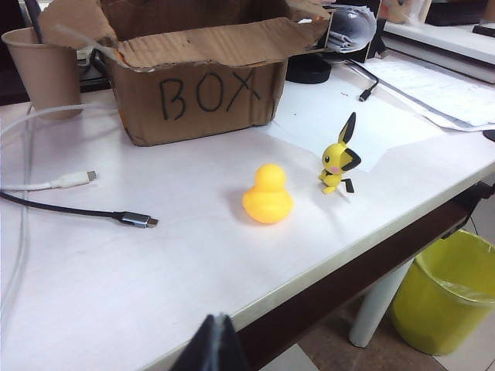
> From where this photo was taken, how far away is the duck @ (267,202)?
About 29.6 cm
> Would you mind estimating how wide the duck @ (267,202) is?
About 3.8 cm
